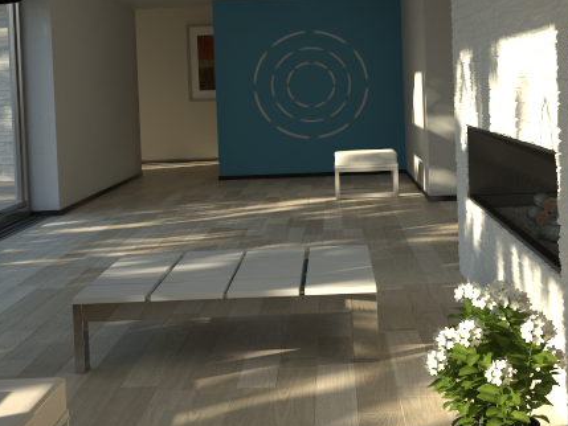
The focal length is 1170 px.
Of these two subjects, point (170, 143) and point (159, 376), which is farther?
point (170, 143)

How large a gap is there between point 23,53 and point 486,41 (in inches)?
256

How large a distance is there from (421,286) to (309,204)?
4.70 metres

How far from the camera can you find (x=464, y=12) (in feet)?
20.0

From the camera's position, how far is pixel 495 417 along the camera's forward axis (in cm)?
317

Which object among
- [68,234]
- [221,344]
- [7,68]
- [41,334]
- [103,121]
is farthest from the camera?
[103,121]

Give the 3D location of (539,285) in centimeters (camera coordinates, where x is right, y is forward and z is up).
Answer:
(92, 419, -26)

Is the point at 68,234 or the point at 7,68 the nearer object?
the point at 68,234

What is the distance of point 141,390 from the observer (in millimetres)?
4506

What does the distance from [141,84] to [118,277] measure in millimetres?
13121

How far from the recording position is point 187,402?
4.30 metres

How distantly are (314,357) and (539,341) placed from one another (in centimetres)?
192

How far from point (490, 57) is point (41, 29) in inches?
258

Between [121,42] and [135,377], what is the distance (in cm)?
1016

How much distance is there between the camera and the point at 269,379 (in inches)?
181

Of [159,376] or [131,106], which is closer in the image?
[159,376]

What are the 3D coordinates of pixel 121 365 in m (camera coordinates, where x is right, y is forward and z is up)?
(-0.67, 4.93, -0.62)

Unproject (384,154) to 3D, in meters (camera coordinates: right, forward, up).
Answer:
(0.98, 11.33, 0.57)

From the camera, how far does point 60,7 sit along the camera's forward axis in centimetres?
1120

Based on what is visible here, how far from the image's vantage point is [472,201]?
6.24 meters

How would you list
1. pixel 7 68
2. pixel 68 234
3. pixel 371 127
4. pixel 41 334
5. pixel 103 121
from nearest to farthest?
pixel 41 334, pixel 68 234, pixel 7 68, pixel 103 121, pixel 371 127

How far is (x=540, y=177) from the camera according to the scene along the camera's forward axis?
632cm

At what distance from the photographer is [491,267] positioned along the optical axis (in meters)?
5.50
